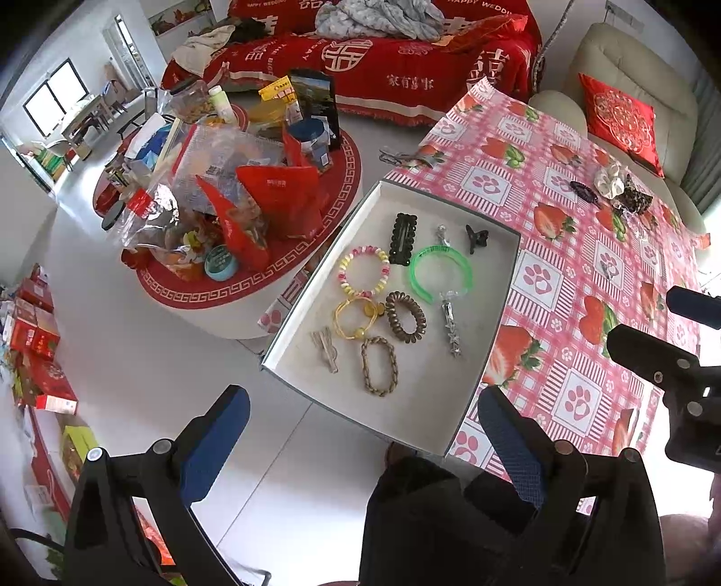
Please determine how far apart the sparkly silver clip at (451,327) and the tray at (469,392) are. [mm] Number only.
76
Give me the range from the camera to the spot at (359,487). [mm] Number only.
727
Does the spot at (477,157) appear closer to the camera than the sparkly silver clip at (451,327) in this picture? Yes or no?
no
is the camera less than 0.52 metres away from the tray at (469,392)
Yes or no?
yes
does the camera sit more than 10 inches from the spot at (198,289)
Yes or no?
yes
